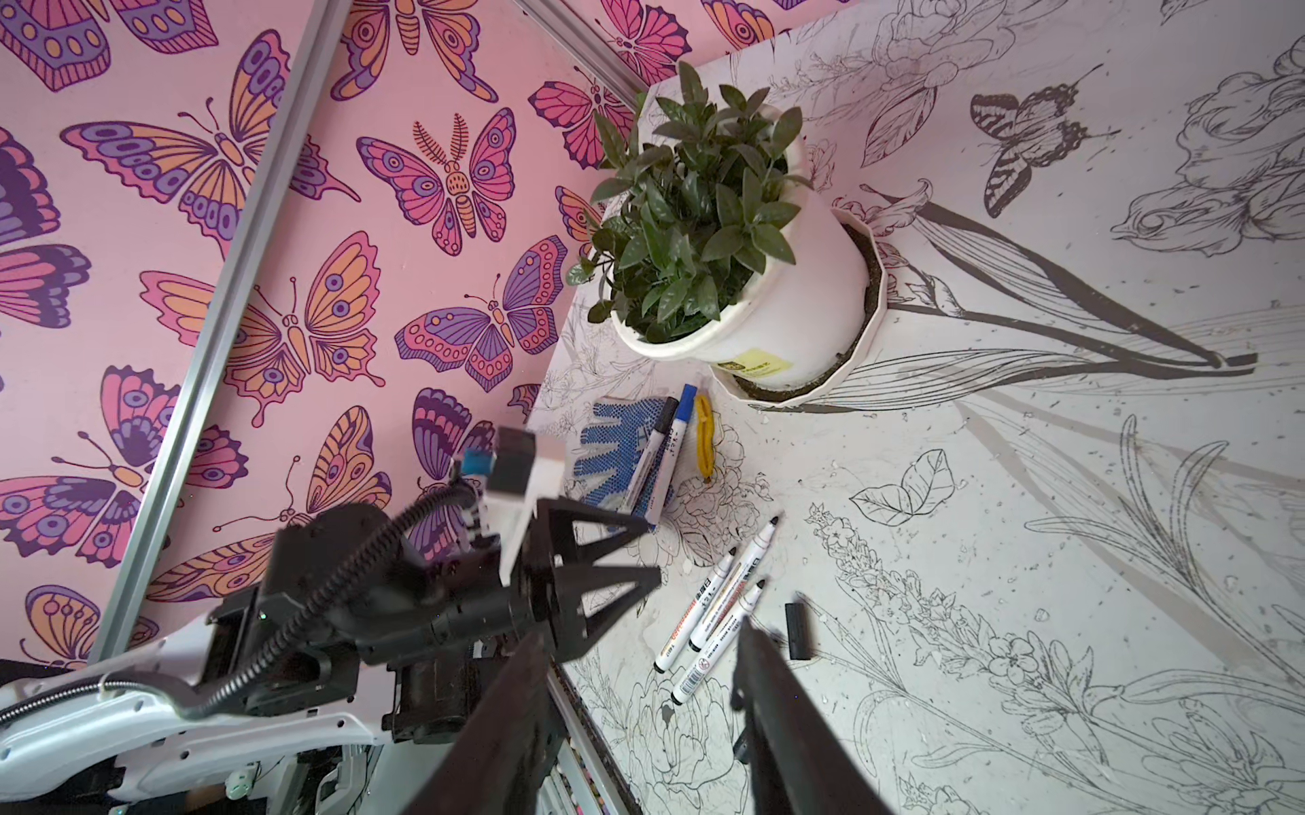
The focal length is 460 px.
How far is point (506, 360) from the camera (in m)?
0.764
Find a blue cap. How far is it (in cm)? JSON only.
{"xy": [690, 392], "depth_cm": 44.8}
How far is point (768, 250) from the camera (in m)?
0.213
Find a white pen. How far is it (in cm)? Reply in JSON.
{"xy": [714, 584], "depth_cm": 38.1}
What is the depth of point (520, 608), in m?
0.286
